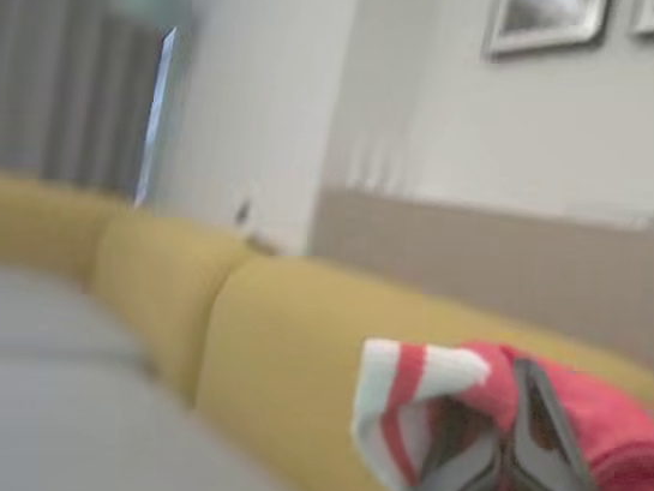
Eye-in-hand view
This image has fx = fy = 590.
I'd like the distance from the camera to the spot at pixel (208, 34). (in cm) roughly 295.9 centimeters
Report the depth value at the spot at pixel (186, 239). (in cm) roughly 187.9 centimeters
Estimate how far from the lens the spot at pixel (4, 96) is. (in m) roughly 3.241 meters
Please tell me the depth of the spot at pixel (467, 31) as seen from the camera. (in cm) roughly 171.9 centimeters
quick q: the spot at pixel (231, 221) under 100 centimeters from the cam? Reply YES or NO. NO
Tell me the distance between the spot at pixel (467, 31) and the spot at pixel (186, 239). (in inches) roughly 39.4 inches
